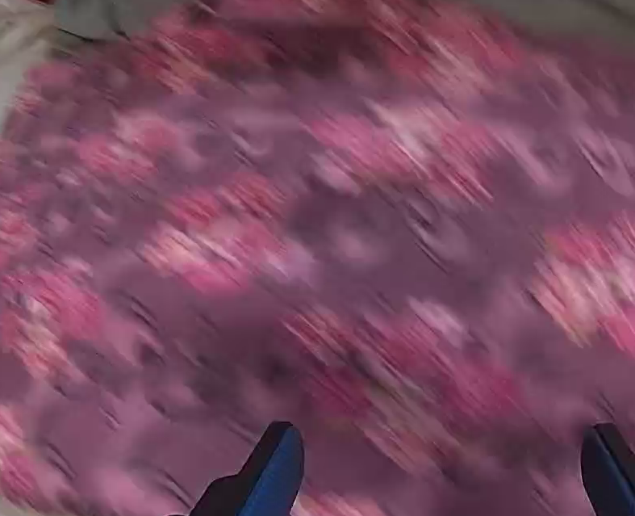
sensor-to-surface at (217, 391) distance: 0.180 metres
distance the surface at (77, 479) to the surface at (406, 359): 0.136 metres
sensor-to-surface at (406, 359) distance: 0.176 metres
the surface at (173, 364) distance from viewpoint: 0.191 metres
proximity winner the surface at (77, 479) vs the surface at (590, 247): The surface at (77, 479)
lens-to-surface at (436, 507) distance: 0.147 metres
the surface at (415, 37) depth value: 0.259 metres
